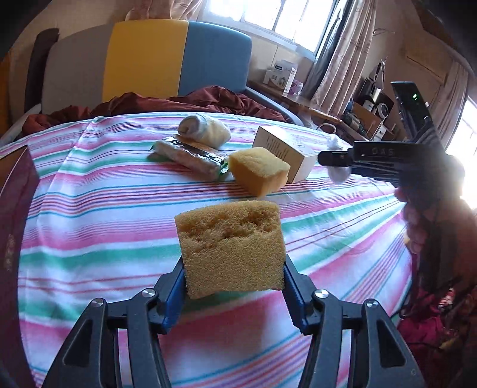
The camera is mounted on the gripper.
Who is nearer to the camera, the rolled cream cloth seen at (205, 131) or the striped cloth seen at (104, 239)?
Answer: striped cloth
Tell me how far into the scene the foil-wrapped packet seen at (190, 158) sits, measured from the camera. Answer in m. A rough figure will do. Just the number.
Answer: 0.21
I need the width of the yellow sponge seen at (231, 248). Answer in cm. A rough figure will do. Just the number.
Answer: 6
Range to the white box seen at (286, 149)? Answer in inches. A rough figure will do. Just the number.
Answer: 10
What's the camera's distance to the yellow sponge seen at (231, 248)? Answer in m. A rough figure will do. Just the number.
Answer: 0.10
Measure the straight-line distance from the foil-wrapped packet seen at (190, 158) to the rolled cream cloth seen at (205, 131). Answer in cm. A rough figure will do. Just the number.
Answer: 4
